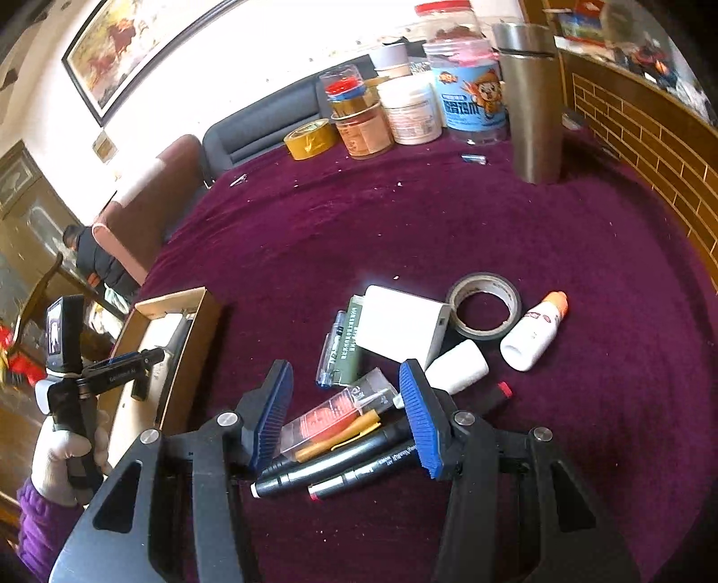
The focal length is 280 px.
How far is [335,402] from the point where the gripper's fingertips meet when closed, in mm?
62

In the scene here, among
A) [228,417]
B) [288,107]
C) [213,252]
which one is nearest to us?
[228,417]

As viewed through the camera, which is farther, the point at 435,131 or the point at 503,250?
the point at 435,131

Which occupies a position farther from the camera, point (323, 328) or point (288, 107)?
point (288, 107)

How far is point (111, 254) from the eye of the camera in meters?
1.068

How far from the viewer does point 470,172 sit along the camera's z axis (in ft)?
0.966

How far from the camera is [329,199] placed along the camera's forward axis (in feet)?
1.207

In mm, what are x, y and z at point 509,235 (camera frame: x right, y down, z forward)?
(153, -55, 221)

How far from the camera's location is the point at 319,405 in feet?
0.644

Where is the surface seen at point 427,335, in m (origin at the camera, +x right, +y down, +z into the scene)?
(0.051, 0.025, 0.164)

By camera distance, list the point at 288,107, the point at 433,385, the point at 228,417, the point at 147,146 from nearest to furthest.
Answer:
the point at 228,417 → the point at 433,385 → the point at 288,107 → the point at 147,146

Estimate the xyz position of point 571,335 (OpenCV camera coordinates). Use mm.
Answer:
(164, 30, 149)

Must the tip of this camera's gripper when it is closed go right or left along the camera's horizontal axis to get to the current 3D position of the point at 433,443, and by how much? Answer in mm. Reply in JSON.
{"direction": "right", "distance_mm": 24}

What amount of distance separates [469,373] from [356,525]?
123mm

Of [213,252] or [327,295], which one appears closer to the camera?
[327,295]

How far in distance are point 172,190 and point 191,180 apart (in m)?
0.181

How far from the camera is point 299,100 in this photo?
1156mm

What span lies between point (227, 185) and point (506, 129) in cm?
61.2

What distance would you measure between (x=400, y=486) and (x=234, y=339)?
21.5 centimetres

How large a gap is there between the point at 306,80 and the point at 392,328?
4.953 ft

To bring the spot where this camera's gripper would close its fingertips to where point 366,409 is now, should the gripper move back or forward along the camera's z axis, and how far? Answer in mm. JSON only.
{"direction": "forward", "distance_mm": 38}

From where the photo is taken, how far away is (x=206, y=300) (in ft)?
0.922

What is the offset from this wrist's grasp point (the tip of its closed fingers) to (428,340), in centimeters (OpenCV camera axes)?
(5.1, -0.8, 3.4)

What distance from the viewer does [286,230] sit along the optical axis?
36.1 centimetres

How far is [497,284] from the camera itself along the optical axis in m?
0.184

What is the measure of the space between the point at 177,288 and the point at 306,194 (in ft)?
0.853

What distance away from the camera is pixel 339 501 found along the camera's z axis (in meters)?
0.146
